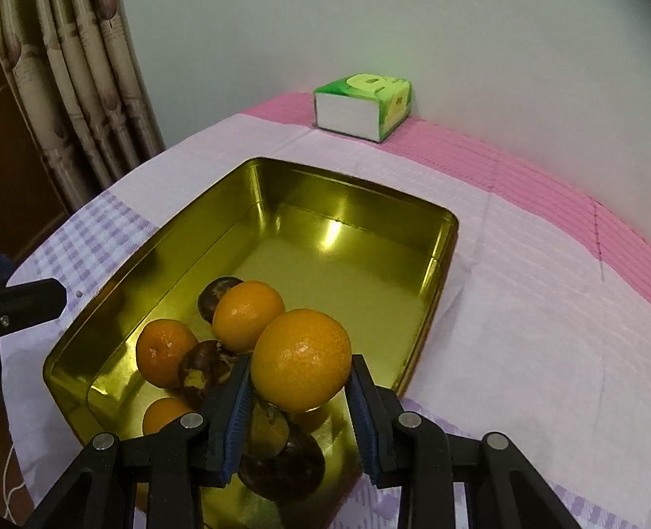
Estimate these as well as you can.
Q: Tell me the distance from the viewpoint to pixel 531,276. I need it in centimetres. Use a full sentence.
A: Measured from the camera, pixel 531,276 is 21.5 centimetres away.
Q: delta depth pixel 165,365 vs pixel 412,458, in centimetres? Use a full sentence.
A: Pixel 165,365 sits deeper in the scene than pixel 412,458, by 7.6 centimetres.
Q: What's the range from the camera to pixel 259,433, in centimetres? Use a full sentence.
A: The camera is separated from pixel 259,433 by 10.2 centimetres.
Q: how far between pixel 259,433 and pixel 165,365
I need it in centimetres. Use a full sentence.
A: The segment joining pixel 259,433 and pixel 165,365 has a length of 7.1 centimetres.
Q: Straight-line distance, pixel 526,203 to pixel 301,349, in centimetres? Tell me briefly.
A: Straight-line distance, pixel 526,203 to pixel 301,349: 31.9 centimetres.
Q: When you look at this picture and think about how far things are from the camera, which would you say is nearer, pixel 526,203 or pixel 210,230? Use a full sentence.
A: In this photo, of pixel 526,203 and pixel 210,230, the one closer to the camera is pixel 210,230.
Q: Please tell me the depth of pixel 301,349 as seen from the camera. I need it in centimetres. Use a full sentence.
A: Pixel 301,349 sits 9.7 centimetres from the camera.
